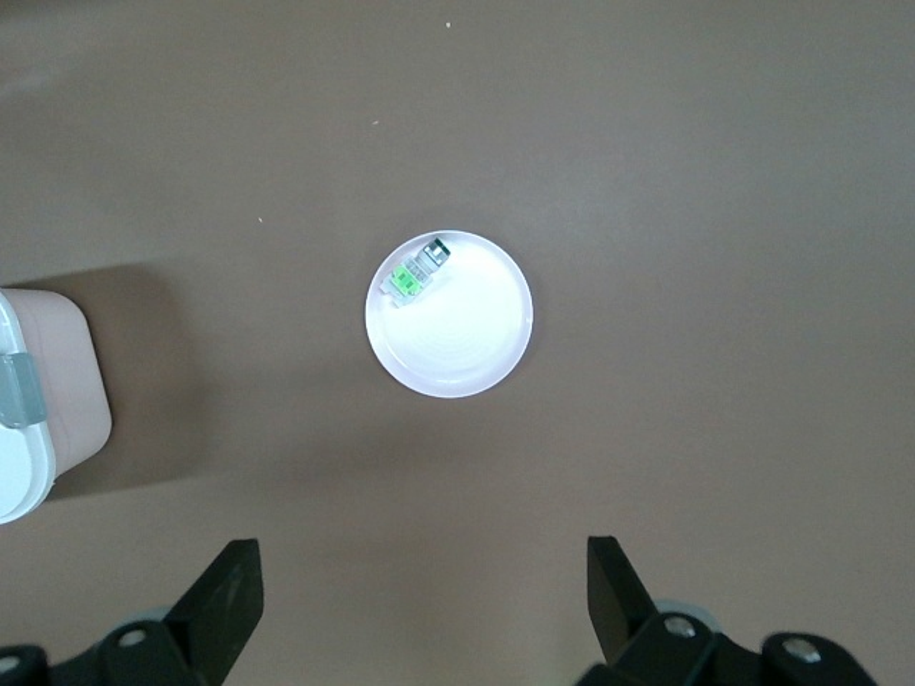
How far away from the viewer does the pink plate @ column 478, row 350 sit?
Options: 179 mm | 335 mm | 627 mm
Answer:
627 mm
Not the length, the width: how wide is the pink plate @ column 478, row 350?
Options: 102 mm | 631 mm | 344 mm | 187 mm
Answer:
187 mm
